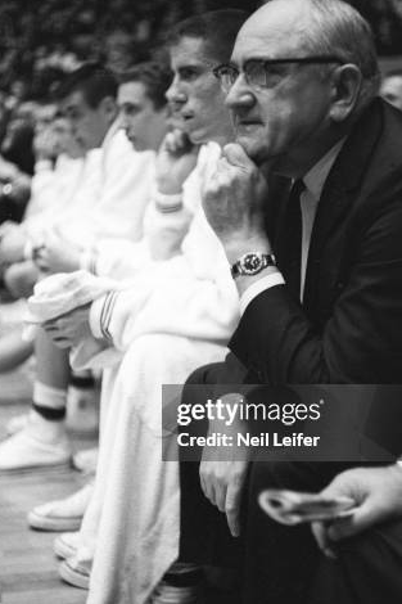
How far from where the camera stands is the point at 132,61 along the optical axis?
496 centimetres

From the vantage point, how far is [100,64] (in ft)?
16.5

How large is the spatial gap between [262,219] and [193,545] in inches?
29.6

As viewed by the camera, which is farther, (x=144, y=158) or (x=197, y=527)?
(x=144, y=158)

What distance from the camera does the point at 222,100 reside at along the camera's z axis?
13.6ft

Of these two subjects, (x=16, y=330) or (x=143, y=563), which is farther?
(x=16, y=330)

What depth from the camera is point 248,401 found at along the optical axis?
10.0 ft

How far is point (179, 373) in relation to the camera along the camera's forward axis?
3.49 meters

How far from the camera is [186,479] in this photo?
3.43 m

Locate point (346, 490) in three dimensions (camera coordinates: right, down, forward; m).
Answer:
(0.19, 0.24, 2.63)

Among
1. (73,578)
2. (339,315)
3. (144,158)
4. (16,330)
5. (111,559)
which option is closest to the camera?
(339,315)

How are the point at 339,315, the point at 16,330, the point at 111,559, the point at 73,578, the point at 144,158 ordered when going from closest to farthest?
the point at 339,315
the point at 111,559
the point at 73,578
the point at 144,158
the point at 16,330

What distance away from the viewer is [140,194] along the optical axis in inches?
201

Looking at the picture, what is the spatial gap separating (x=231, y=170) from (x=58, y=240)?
1835 mm

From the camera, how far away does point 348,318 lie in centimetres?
273

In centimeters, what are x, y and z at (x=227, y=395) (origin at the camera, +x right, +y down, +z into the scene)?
(4, 14, 312)

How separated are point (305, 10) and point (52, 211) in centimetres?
248

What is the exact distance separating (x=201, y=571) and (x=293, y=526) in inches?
32.4

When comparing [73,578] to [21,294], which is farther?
[21,294]

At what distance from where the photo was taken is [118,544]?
11.2 feet

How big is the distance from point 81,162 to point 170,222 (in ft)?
2.81

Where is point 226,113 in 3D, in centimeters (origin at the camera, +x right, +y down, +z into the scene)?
(5, -38, 419)

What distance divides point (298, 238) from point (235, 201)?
10.5 inches
